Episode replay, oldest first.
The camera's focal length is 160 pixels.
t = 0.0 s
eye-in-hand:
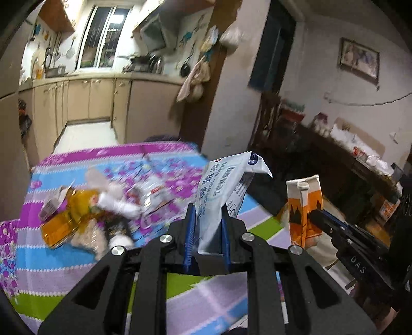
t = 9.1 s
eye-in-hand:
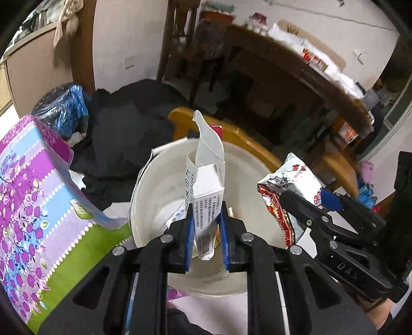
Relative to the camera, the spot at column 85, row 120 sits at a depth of 71.8 centimetres.
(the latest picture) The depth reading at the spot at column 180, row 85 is 138.1 centimetres.
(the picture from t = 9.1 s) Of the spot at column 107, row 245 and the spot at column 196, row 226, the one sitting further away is the spot at column 107, row 245.
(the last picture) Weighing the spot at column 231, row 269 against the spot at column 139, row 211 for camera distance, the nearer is the spot at column 231, row 269.
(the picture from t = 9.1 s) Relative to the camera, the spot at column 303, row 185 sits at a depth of 13.2 centimetres.
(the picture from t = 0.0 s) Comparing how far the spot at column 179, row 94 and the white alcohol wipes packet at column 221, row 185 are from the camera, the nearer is the white alcohol wipes packet at column 221, row 185.
